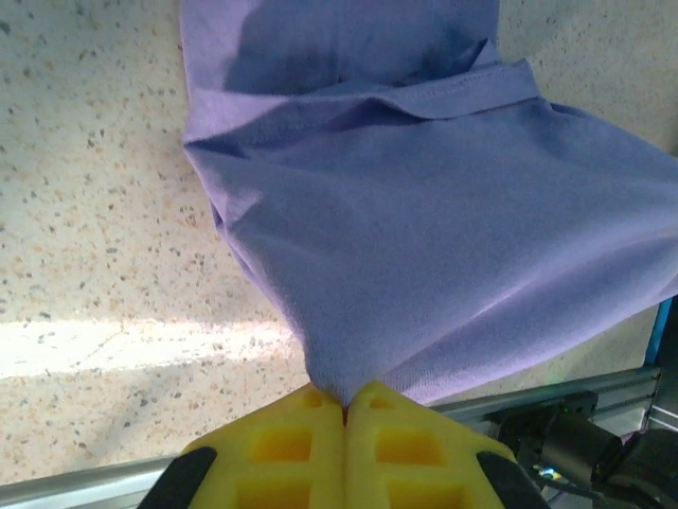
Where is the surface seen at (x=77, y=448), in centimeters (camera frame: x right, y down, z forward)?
(-12.5, 9.3, 19.6)

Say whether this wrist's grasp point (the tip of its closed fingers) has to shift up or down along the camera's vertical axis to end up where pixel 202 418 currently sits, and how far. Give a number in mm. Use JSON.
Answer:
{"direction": "down", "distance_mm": 57}

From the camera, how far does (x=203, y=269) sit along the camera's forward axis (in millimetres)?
212

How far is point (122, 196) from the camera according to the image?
0.185 meters

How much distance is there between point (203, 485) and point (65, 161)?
0.167 metres

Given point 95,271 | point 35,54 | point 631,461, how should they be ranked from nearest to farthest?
point 35,54 → point 95,271 → point 631,461

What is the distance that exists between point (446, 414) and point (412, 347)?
0.285 meters

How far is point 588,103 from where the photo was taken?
14.77 inches

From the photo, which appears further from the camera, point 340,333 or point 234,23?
point 234,23

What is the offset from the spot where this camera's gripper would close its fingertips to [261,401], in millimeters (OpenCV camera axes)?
(-48, 54, 153)

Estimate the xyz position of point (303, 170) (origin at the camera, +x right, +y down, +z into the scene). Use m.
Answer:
(-0.015, -0.035, 0.172)

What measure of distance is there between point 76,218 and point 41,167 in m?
0.024

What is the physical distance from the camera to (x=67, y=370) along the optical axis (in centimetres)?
18.7

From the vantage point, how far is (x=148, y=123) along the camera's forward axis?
0.186 m

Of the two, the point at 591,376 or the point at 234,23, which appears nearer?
the point at 234,23

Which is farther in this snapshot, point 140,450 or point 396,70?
point 396,70

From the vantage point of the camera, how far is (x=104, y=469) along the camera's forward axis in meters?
0.204

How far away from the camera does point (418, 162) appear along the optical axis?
18.2 cm

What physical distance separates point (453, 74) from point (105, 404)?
0.264 m

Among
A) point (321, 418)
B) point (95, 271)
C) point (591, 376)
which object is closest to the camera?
point (321, 418)

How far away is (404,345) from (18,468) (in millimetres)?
196

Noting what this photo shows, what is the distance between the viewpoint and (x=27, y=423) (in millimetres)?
182

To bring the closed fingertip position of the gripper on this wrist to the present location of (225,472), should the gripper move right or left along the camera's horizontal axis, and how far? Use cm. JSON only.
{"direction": "left", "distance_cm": 1.7}

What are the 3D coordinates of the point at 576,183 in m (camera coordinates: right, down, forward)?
(0.097, -0.028, 0.167)

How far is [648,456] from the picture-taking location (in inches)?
13.62

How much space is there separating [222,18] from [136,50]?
1.61 inches

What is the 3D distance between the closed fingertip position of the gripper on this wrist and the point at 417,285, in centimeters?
3.5
